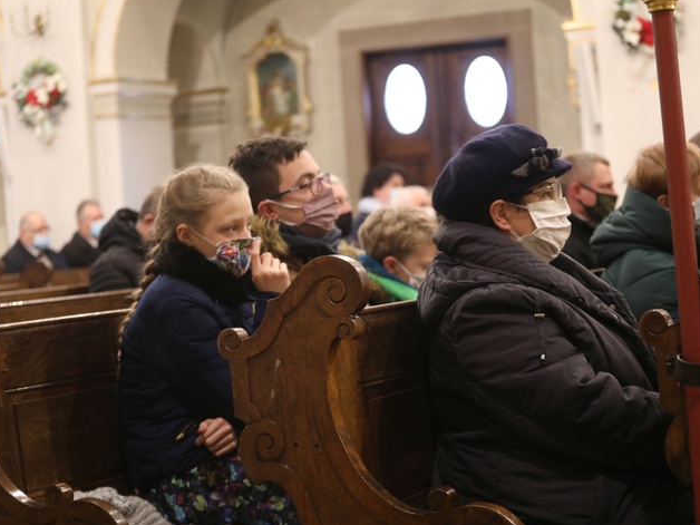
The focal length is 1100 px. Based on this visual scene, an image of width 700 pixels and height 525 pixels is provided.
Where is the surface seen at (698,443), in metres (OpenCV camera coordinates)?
(0.73, 0.38, 2.33)

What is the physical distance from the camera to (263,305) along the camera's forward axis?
11.0 ft

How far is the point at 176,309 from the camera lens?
3194mm

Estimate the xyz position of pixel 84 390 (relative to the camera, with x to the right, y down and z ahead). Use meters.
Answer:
(-0.85, 0.41, 3.54)

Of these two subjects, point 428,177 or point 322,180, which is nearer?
point 322,180

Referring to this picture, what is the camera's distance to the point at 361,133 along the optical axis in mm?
13109

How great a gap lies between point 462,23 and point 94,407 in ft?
32.2

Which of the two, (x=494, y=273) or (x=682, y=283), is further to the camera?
(x=494, y=273)

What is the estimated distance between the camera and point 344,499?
111 inches

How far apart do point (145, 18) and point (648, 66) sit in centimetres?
561

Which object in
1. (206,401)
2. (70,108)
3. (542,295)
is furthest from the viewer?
(70,108)

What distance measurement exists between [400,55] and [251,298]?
1004 cm

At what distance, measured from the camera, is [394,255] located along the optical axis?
14.2 ft

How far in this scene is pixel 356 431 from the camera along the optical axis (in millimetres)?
2903

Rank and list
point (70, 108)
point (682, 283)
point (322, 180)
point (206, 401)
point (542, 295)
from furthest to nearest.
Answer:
point (70, 108)
point (322, 180)
point (206, 401)
point (542, 295)
point (682, 283)

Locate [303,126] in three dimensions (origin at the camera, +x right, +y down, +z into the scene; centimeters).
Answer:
(-56, -164, 1331)

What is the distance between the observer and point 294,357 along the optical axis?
2.86 m

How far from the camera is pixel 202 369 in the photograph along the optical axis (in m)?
3.17

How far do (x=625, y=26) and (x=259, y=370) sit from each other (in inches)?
257

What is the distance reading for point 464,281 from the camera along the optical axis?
110 inches

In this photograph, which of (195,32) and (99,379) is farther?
(195,32)

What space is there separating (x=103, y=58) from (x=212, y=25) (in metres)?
2.41

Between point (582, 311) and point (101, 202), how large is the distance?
9.60 meters
